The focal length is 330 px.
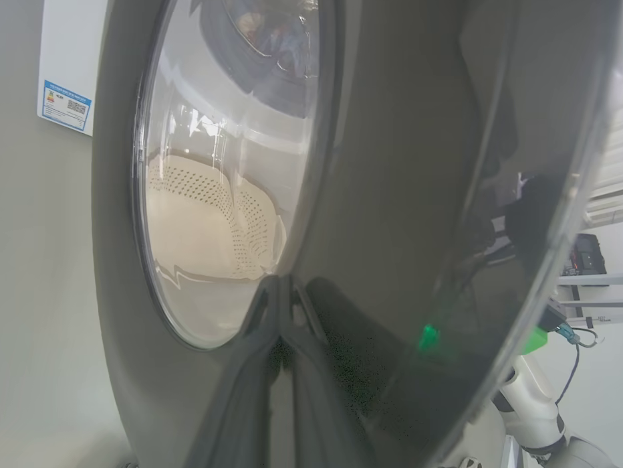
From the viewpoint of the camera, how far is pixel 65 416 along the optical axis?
46.4cm

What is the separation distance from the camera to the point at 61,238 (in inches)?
20.67

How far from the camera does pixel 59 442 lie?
45.1 centimetres

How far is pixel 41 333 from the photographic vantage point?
475 millimetres

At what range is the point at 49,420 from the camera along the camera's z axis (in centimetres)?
45.1

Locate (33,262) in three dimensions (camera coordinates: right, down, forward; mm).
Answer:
(-450, 48, 492)

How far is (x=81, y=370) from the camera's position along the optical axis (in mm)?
492

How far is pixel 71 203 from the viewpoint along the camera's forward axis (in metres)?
0.547

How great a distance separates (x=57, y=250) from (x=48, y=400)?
23.3cm

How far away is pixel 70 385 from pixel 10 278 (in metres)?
0.191

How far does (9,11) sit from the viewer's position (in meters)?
0.538

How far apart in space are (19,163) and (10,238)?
135 mm

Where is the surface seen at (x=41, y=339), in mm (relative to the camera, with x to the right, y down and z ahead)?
(-419, 165, 473)

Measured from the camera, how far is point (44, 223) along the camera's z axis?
0.515 meters

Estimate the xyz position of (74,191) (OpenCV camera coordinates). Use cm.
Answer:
(-42.8, -7.6, 55.4)
